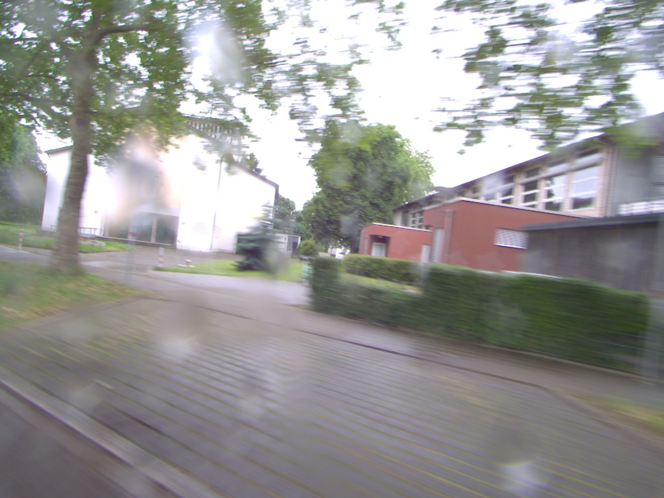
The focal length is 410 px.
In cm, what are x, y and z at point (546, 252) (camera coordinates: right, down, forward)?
(617, 10, 1190)

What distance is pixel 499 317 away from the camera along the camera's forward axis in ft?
27.3

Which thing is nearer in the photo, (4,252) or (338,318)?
(338,318)

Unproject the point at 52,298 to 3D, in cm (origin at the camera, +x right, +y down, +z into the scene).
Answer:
(-545, 92, 785)

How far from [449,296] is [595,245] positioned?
4.35 metres

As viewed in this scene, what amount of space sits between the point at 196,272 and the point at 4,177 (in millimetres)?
47781

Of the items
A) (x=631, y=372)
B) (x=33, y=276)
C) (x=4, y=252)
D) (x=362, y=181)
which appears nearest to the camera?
(x=631, y=372)

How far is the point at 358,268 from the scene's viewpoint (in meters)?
24.6

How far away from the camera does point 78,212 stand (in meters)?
10.6

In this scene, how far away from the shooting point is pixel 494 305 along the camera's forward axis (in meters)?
8.41

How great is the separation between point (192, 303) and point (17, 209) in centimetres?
5646

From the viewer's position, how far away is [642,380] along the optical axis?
6.85 m

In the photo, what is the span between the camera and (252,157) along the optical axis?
13.1 m

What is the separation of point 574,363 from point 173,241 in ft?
147

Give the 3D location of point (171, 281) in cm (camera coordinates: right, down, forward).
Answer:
(-543, 108, 1376)

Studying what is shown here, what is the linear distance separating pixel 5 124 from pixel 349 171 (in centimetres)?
2266

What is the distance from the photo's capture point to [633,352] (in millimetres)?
7399

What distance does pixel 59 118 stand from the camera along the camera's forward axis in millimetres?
16695

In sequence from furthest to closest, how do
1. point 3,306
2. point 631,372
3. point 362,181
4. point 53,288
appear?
point 362,181
point 53,288
point 631,372
point 3,306

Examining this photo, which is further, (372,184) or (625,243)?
(372,184)

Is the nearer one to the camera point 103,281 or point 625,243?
point 625,243

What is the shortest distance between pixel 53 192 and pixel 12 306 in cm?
5391

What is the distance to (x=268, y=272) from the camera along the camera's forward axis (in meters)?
21.0
